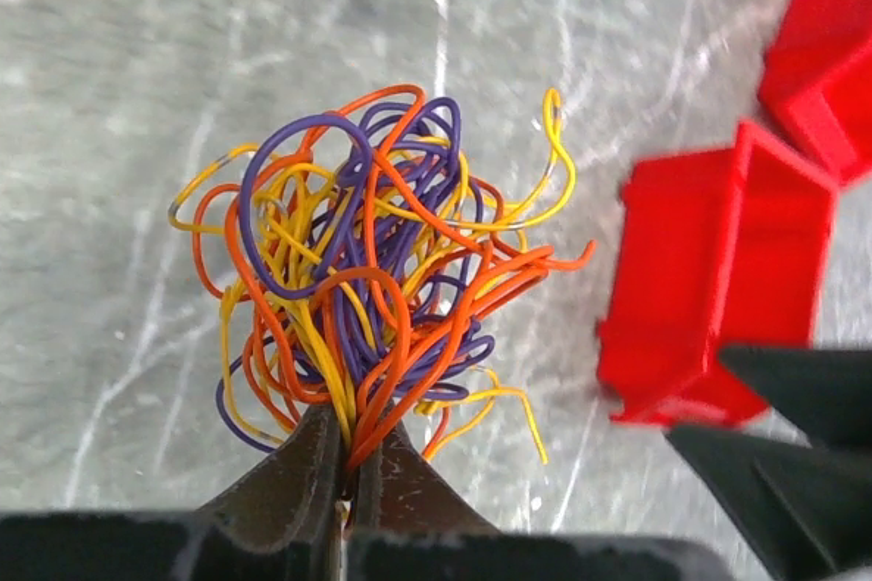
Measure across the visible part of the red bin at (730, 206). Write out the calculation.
Real size ≈ 13.5 cm
Edges: (619, 260), (817, 296)
Size in pixels = √((817 - 619)² + (296 - 260)²) = 201 px
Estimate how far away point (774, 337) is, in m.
0.421
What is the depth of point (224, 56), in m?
0.267
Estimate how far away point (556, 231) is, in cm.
38.1
